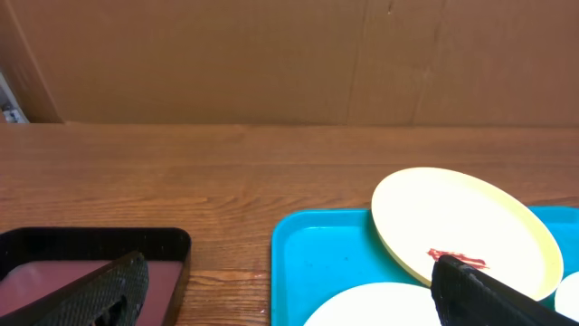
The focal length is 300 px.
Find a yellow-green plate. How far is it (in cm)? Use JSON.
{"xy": [453, 222], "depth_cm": 35.2}
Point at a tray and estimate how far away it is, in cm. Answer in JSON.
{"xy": [311, 254], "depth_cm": 31.4}
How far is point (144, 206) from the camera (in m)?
0.38
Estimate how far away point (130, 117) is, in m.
0.61
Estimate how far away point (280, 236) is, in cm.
32.4
